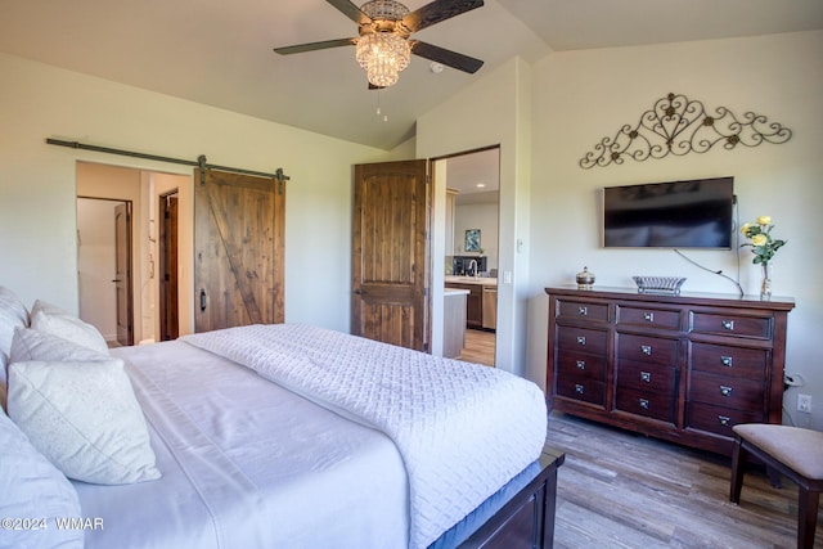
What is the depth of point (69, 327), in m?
1.751
